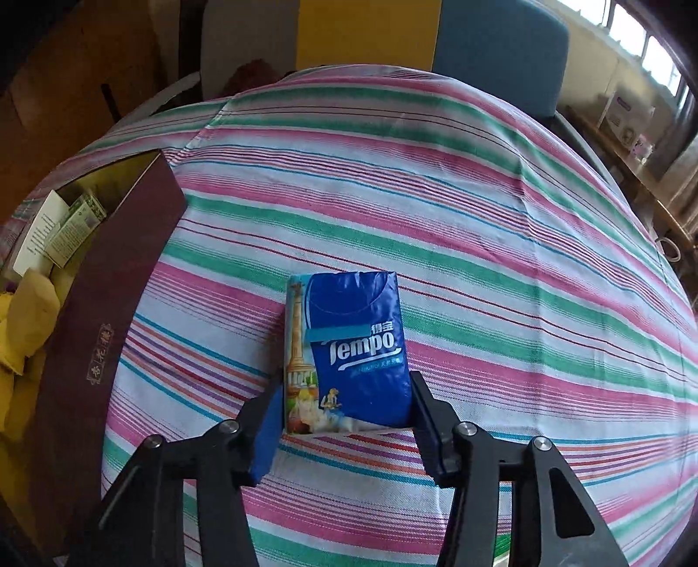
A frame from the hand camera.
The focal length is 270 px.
<question>Give me the depth of the blue Tempo tissue pack. I need it in centimeters.</question>
<answer>It's about 10.6 centimeters away.</answer>
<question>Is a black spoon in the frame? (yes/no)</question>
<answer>No.</answer>
<question>what is distance of the spot at (272, 406) to the camera
I need it in centimeters.</question>
<answer>It's about 9.2 centimeters away.</answer>
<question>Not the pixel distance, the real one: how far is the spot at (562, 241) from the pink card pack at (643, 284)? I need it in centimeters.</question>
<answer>I can't answer that: there isn't a pink card pack in the photo.</answer>
<question>What's the distance to the striped tablecloth at (480, 218) from the camera position? I need it in centimeters.</question>
<answer>I'd say 18.0 centimeters.</answer>
